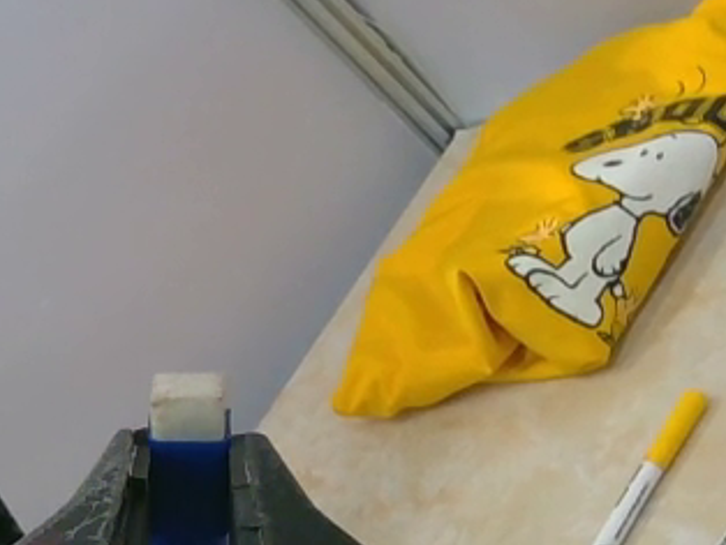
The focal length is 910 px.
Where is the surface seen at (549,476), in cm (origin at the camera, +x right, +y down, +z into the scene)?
(9.8, 11.0, 49.7)

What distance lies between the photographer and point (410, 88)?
0.937 metres

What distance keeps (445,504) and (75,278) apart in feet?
1.309

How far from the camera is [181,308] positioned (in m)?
0.816

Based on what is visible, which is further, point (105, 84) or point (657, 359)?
point (105, 84)

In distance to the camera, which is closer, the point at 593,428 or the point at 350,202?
the point at 593,428

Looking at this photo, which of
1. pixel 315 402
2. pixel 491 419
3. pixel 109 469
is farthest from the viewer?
pixel 315 402

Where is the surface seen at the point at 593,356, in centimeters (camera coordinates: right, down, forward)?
(12.3, 4.7, 51.3)

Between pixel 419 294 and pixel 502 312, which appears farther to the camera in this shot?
pixel 419 294

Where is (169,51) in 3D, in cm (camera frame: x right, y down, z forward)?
(-17.7, -20.1, 82.7)

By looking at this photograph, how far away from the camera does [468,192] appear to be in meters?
0.664

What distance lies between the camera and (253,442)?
142mm

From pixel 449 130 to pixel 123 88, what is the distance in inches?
13.38

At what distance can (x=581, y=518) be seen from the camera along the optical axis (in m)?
0.459

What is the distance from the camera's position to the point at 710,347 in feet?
1.582

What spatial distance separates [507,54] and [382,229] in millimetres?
204

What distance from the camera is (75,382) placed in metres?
0.762

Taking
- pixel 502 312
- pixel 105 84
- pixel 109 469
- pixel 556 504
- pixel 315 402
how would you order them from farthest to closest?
pixel 105 84 > pixel 315 402 > pixel 502 312 > pixel 556 504 > pixel 109 469

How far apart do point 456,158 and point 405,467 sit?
14.43 inches

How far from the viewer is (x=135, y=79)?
808 mm

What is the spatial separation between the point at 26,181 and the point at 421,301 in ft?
1.186

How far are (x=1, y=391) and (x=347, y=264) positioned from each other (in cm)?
35.7

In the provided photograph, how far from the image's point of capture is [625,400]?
0.498m
